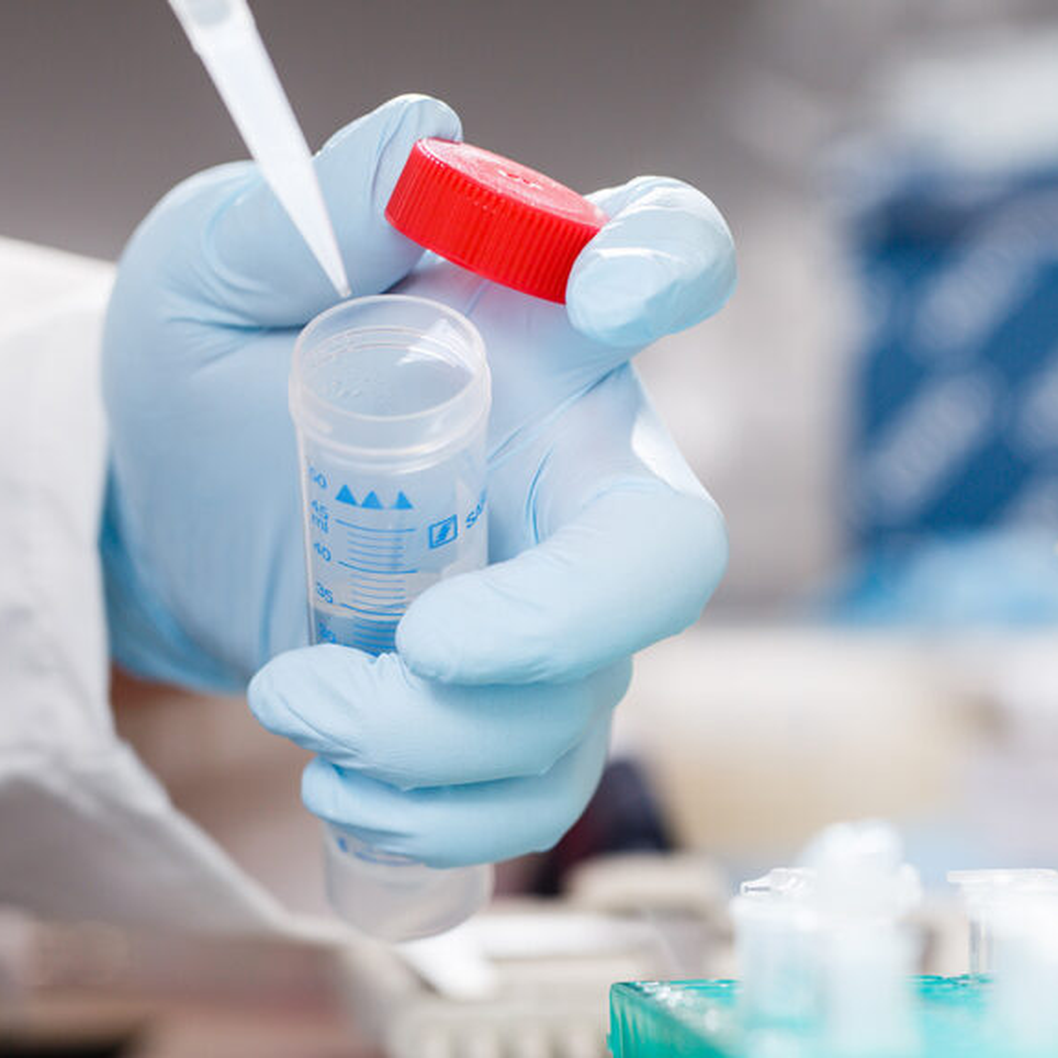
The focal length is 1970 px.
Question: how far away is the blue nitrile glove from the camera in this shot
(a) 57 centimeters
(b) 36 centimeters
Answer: (b)

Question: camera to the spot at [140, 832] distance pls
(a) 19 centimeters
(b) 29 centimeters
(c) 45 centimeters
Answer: (c)

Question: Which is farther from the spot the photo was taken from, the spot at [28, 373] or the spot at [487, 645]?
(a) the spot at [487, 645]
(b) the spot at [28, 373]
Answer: (b)

